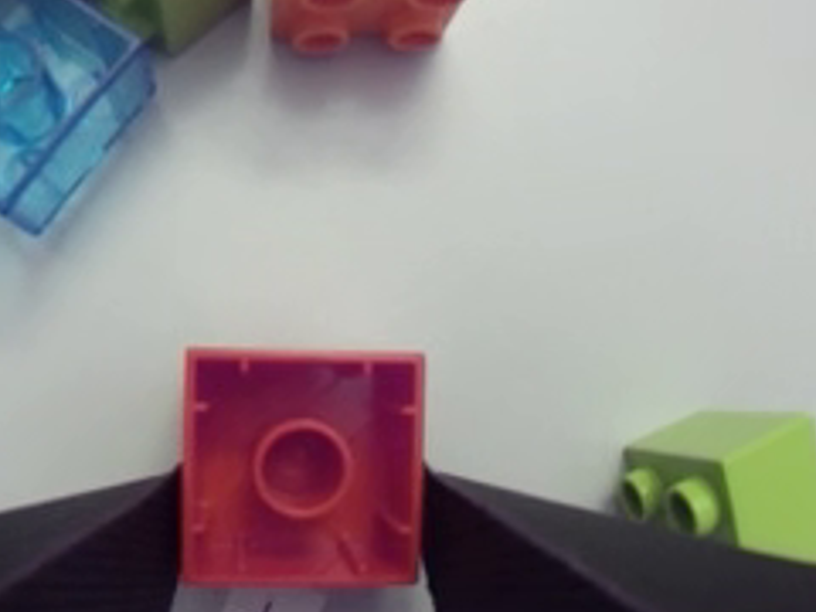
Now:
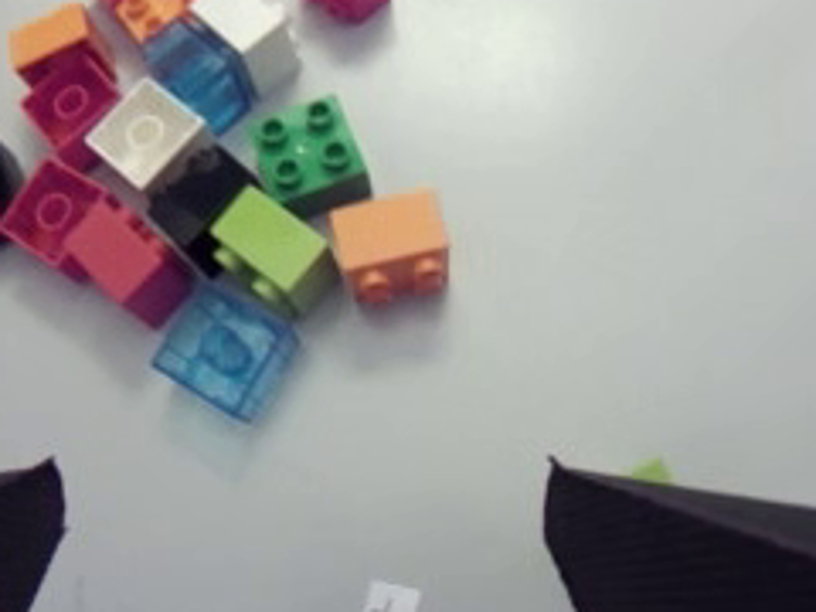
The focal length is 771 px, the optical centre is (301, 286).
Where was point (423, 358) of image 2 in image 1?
[378, 161]
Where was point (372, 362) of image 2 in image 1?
[284, 156]
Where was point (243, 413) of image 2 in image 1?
[24, 212]
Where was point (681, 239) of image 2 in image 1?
[785, 73]
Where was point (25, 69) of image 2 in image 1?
out of view
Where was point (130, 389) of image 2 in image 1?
out of view
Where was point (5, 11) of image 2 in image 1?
out of view
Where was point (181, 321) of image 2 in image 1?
out of view
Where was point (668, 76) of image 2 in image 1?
out of view
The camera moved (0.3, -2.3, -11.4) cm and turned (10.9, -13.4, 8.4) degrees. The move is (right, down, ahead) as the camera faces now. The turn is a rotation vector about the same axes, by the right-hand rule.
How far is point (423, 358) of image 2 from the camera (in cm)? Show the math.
Match in image 1: (378, 161)
Lens distortion: small
Corrected for the turn = (378, 161) rotated by (-10.9, 13.4, -8.4) degrees = (556, 283)
Parallax in x = 556 - 423 = 133 px
Pixels from centre = 556 - 301 = 255 px
Depth = (focal length · move right - pixels from centre · move ahead) / parallax = (771 · 0.3 - 255 · (-11.4)) / 133 = (231.3 - (-2907)) / 133 = 3138.3 / 133 = 23.6 cm
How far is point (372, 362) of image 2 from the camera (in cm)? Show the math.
Match in image 1: (284, 156)
Lens distortion: small
Corrected for the turn = (284, 156) rotated by (-10.9, 13.4, -8.4) degrees = (457, 293)
Parallax in x = 457 - 372 = 85 px
Pixels from centre = 457 - 301 = 156 px
Depth = (focal length · move right - pixels from centre · move ahead) / parallax = (771 · 0.3 - 156 · (-11.4)) / 85 = (231.3 - (-1778.4)) / 85 = 2009.7 / 85 = 23.6 cm
